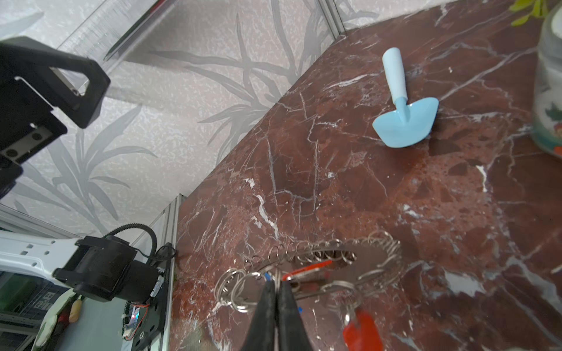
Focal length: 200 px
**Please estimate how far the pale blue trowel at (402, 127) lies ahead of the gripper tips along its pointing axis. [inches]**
7 inches.

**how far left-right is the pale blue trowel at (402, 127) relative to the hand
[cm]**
Right: 17 centimeters.

